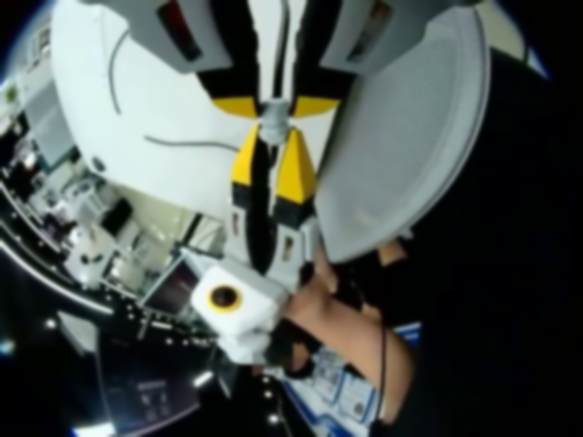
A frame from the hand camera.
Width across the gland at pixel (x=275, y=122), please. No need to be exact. 17 mm.
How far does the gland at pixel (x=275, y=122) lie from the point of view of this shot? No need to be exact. 113 mm.
